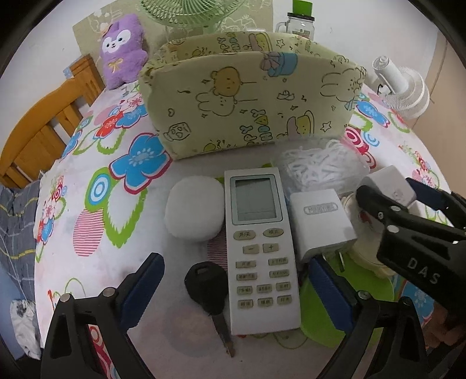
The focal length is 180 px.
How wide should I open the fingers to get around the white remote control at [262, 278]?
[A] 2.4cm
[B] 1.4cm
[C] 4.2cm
C
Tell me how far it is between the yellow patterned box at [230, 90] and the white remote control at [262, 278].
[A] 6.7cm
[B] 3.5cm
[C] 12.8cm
C
